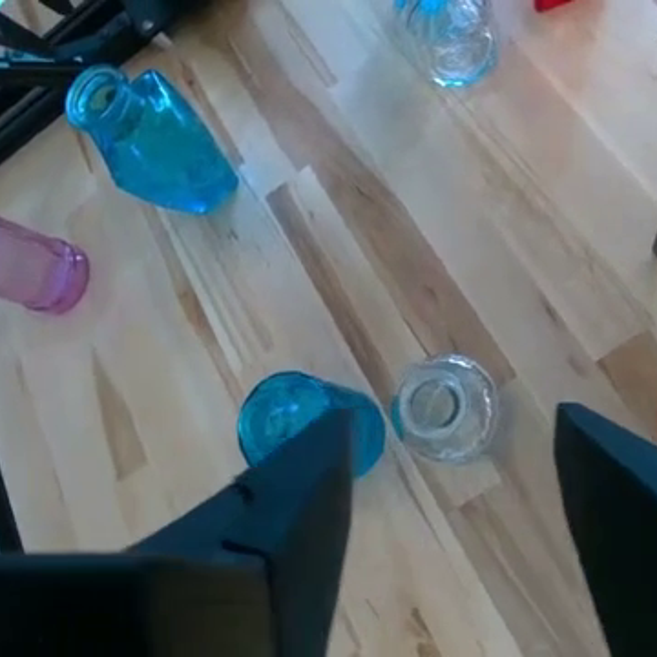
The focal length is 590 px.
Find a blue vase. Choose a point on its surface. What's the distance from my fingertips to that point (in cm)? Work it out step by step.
Where the fingertips would meet: pixel (458, 429), depth ≈ 10.9 cm
Blue vase: pixel (166, 163), depth ≈ 41.4 cm
Ahead = object depth − fingertip depth = 41.4 − 10.9 = 30.5 cm
Right of the fingertips ≈ -17.5 cm
Down from the fingertips ≈ -13.4 cm
Total distance = √(ahead² + right² + down²) = √(30.5² + (-17.5)² + (-13.4)²) = 37.6 cm
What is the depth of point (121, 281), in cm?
50.1
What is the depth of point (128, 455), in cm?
46.0
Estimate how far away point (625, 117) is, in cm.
39.9
